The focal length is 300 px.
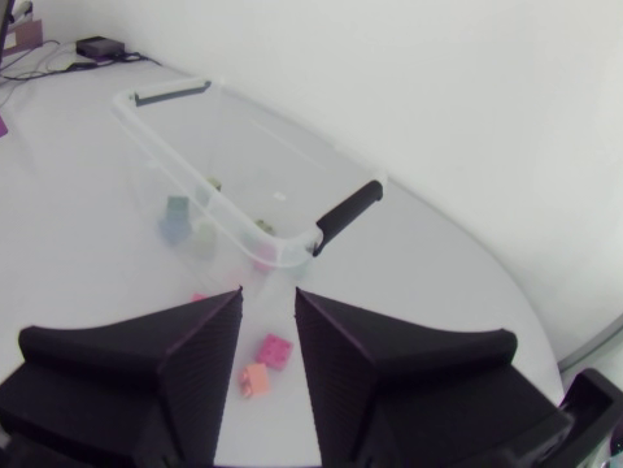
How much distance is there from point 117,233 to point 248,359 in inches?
9.51

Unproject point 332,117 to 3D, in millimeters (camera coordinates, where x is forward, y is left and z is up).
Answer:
(661, -56, 273)

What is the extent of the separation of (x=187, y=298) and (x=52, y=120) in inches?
21.98

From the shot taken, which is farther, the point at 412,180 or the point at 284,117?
the point at 284,117

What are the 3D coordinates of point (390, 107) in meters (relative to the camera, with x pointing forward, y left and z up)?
(0.586, -0.177, 0.270)

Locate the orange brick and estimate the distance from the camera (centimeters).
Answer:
(255, 378), 26.0 centimeters

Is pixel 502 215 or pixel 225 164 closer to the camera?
pixel 225 164

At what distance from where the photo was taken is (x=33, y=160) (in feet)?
1.146

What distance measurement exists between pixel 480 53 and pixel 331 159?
40.8 centimetres

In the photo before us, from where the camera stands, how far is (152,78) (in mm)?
688

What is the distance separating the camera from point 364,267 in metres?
0.454

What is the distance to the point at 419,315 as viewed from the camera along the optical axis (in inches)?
16.71

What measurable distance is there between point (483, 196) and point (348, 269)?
0.396 metres

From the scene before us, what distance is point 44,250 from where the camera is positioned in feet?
0.893

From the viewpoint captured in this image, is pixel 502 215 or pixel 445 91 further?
pixel 502 215

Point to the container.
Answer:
(209,183)

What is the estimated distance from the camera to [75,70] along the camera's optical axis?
618 millimetres

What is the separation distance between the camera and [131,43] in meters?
0.775

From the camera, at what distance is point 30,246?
0.865 feet
